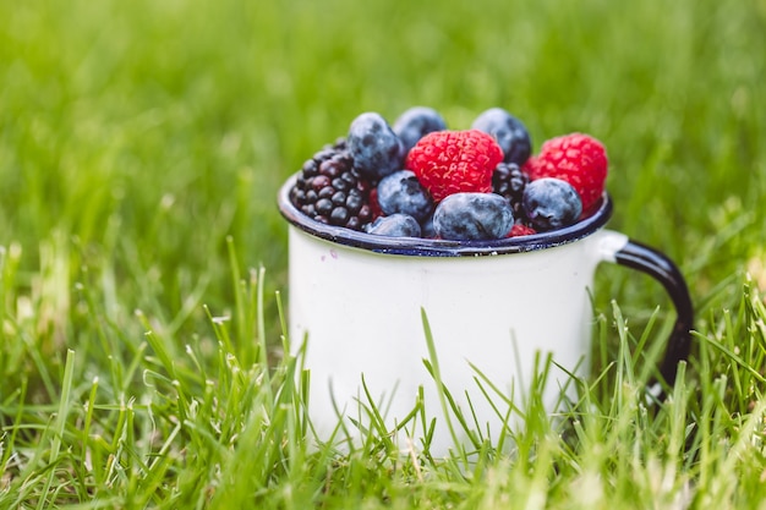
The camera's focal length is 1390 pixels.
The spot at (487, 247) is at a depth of 12.5 in.
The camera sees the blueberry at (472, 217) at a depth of 12.5 in.
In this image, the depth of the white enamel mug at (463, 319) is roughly 12.8 in.
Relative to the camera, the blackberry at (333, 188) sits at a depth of 13.3 in.
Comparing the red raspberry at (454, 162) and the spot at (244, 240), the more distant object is the spot at (244, 240).
